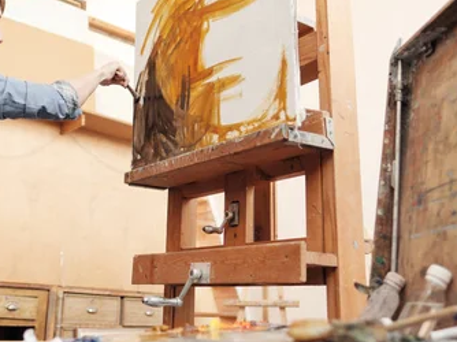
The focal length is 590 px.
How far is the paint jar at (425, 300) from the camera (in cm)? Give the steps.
Edges: (444, 266), (410, 333)
True size ≈ 9.8 cm
Apparent size = sqrt((444 - 410)^2 + (333 - 266)^2) = 75 px
Distance from the camera = focal length * true size / apparent size = 590 * 9.8 / 75 = 77.1 cm
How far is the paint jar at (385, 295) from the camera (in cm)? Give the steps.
Edges: (394, 271), (375, 320)
True size ≈ 7.9 cm
Apparent size = sqrt((394 - 375)^2 + (320 - 271)^2) = 53 px
Distance from the camera = focal length * true size / apparent size = 590 * 7.9 / 53 = 87.9 cm
